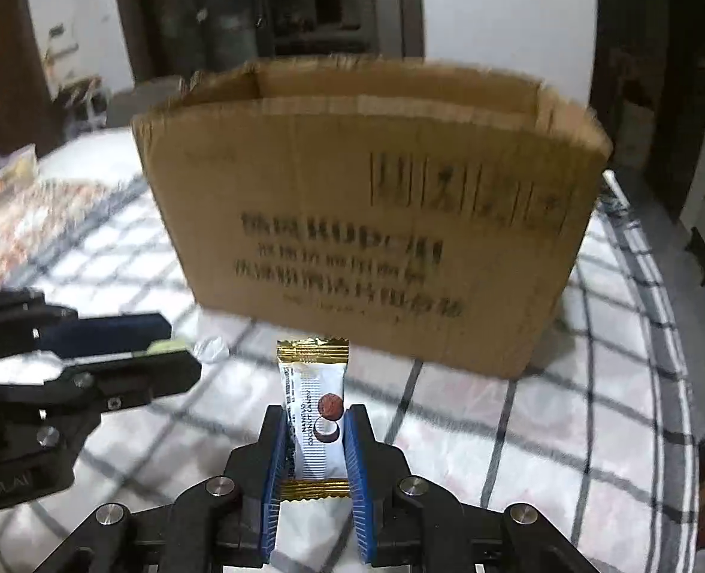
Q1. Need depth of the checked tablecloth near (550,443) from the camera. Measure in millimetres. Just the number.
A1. 176

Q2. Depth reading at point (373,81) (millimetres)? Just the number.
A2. 248

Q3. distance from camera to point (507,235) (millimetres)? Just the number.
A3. 145

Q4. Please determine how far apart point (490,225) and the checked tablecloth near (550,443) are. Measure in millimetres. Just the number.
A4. 130

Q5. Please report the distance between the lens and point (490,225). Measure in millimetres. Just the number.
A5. 145

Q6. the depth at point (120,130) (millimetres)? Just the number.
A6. 843

